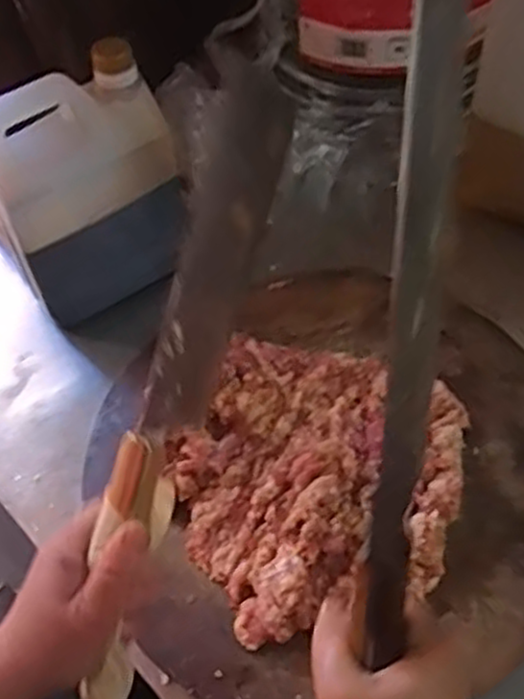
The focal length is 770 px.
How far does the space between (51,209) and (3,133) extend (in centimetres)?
7.1

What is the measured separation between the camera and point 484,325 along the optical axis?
68.6 cm

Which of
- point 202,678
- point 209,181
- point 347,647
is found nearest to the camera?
point 347,647

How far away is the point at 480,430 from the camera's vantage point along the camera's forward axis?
2.008 ft

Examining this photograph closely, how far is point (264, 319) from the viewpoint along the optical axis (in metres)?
0.694

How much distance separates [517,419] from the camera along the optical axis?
0.623m

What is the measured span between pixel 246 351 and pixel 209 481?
11.7cm

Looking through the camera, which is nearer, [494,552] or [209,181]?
[209,181]

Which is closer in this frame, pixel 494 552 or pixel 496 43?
pixel 494 552

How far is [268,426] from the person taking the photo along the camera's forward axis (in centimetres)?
59.8

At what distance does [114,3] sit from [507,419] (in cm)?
51.3

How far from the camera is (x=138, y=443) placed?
37.2cm

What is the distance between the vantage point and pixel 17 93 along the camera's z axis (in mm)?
638

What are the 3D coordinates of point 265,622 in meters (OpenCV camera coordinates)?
(0.002, 0.188, 0.504)

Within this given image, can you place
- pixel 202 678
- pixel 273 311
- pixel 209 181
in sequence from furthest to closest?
1. pixel 273 311
2. pixel 202 678
3. pixel 209 181

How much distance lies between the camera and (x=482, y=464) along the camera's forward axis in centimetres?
59.1

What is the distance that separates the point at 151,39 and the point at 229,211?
0.473 metres

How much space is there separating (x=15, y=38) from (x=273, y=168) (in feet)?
1.624

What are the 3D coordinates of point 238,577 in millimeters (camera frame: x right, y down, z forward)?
(-17, 166, 536)

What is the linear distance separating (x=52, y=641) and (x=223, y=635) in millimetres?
186

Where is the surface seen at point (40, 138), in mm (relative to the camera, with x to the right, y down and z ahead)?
(-184, -171, 669)

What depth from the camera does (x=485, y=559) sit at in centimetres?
54.3

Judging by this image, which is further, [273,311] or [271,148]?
[273,311]
